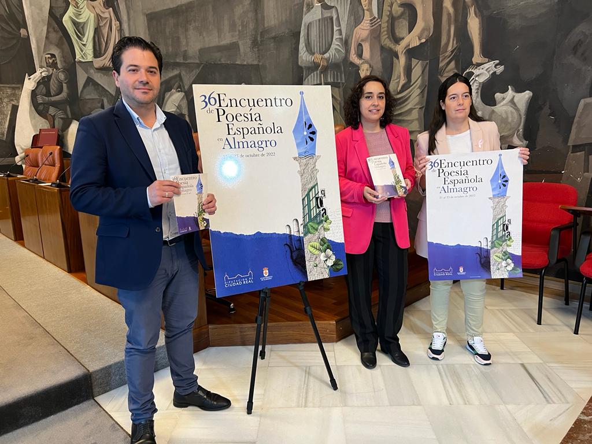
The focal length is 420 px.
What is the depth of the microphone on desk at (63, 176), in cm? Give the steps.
Edges: (70, 166), (51, 186)
True size ≈ 25.7 cm
Size in pixels = √((70 − 51)² + (186 − 166)²) = 28 px
Depth = focal length × true size ÷ size in pixels = 420 × 25.7 ÷ 28 = 385.5 cm
